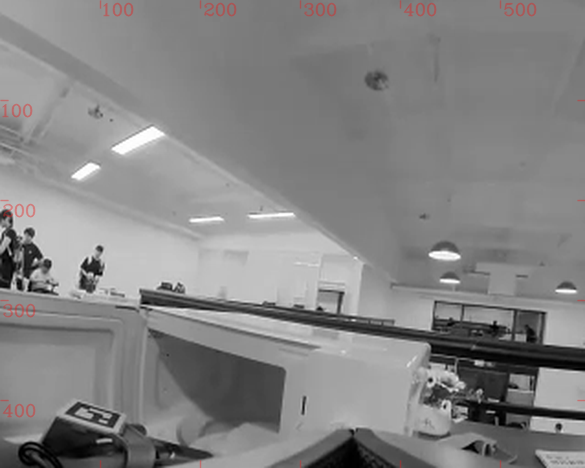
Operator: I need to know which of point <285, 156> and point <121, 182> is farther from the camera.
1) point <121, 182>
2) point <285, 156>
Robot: 1
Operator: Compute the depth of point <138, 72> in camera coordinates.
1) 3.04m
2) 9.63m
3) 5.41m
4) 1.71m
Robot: 4
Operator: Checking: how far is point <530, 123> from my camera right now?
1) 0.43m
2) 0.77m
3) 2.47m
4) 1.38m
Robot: 3
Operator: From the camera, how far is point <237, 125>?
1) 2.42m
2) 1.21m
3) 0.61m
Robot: 1
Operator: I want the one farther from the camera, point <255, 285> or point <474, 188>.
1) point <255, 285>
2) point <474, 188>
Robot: 1
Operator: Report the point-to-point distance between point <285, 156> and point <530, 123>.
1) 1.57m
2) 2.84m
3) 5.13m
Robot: 2
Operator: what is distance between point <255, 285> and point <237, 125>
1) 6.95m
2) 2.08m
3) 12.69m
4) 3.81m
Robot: 4
